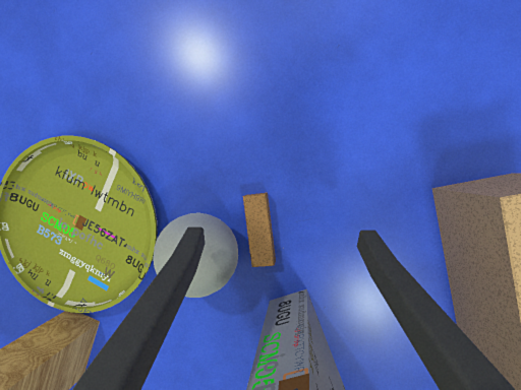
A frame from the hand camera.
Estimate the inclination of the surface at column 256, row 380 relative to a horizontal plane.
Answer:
approx. 90°
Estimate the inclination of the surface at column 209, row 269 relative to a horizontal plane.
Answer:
approx. 36°
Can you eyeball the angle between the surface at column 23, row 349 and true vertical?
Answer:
approx. 0°
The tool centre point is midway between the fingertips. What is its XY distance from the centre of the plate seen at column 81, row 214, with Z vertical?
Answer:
approx. 16.9 cm
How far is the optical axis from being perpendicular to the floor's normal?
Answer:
approx. 80°
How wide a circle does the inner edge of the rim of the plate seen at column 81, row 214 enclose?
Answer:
approx. 13.4 cm
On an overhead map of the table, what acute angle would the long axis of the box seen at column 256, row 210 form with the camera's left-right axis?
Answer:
approx. 83°
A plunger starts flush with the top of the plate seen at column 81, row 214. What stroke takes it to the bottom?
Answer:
approx. 1.0 cm
